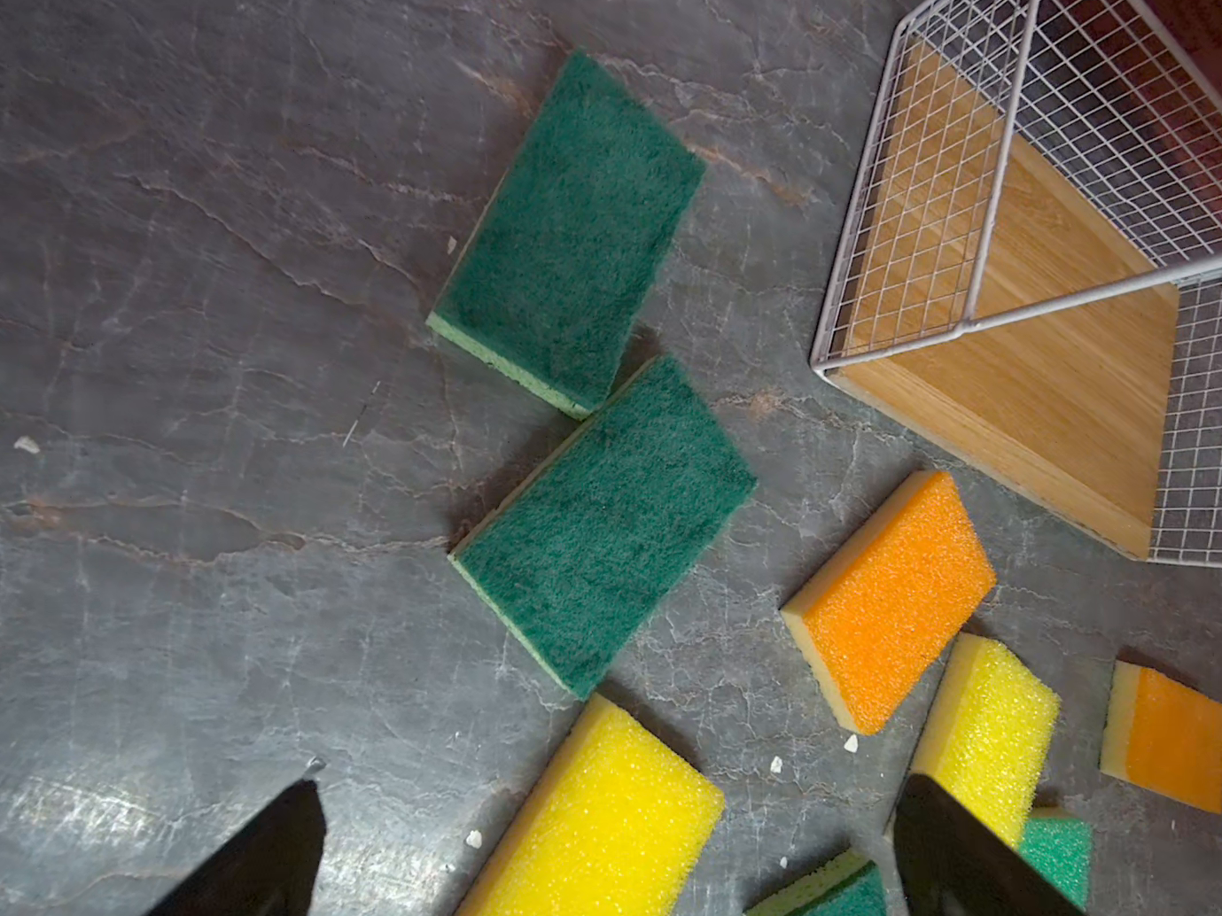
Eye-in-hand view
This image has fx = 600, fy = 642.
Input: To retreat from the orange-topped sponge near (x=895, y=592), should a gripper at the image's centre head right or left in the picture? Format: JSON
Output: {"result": "left"}
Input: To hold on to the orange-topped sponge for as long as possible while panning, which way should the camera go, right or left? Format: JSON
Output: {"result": "right"}
